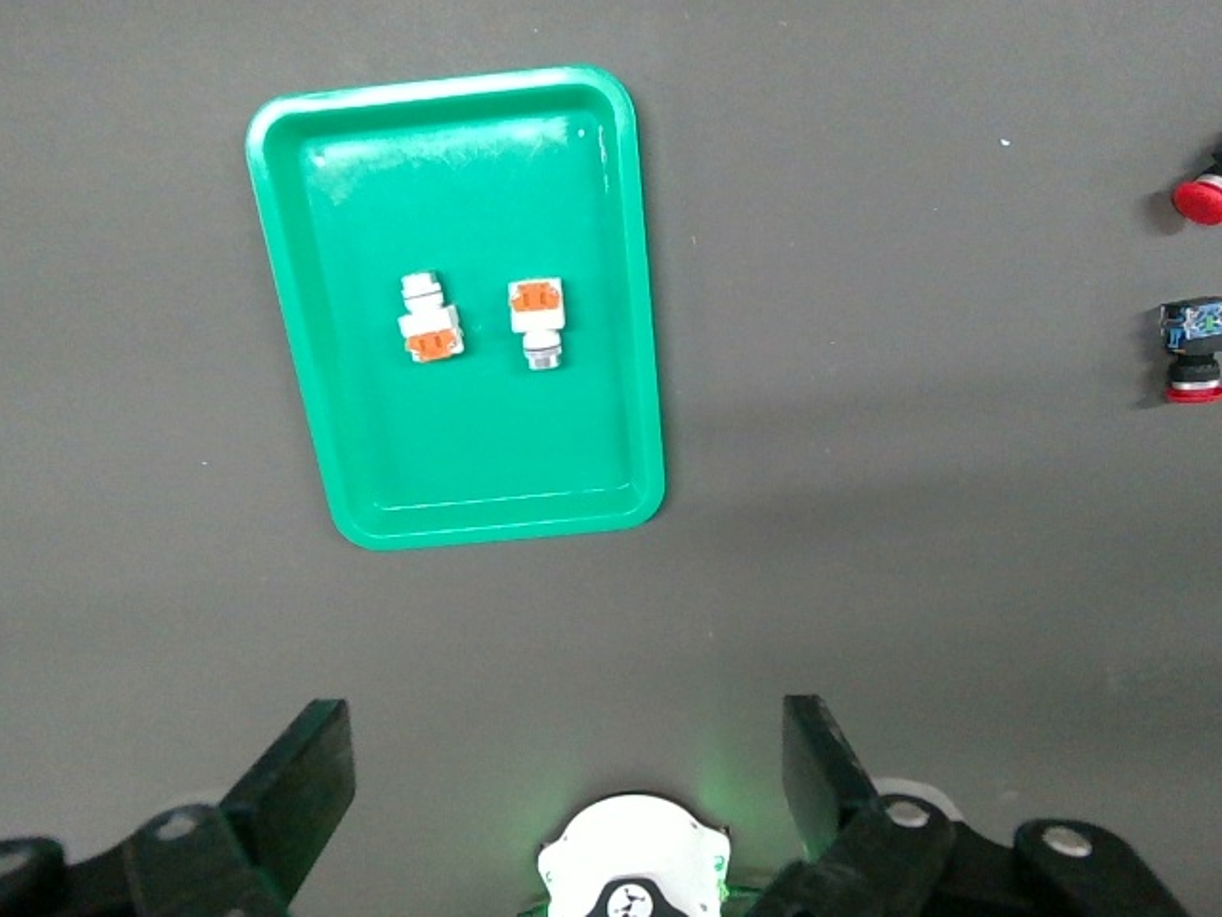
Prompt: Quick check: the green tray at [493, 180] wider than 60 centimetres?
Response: no

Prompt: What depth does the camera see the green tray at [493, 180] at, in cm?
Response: That's 53.0 centimetres.

